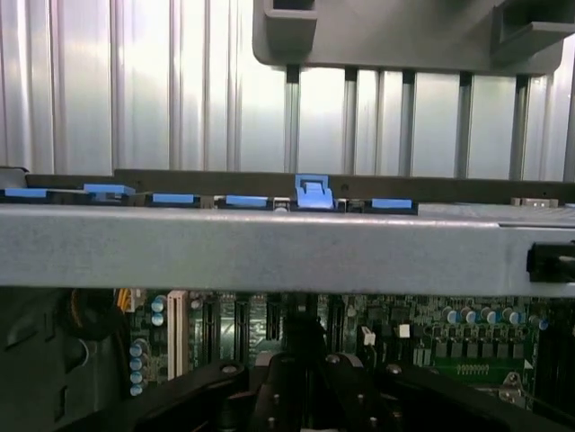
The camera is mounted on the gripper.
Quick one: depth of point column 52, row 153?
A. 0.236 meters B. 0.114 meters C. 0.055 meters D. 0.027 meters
A

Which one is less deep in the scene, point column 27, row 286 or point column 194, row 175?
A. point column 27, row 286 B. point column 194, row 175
A

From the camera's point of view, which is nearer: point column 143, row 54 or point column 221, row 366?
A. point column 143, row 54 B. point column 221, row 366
B

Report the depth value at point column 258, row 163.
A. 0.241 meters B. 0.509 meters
A

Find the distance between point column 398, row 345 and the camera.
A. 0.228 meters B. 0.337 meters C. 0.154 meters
A

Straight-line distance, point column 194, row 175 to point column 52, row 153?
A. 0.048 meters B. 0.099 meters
B

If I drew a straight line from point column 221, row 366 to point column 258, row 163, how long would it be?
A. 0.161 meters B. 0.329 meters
A

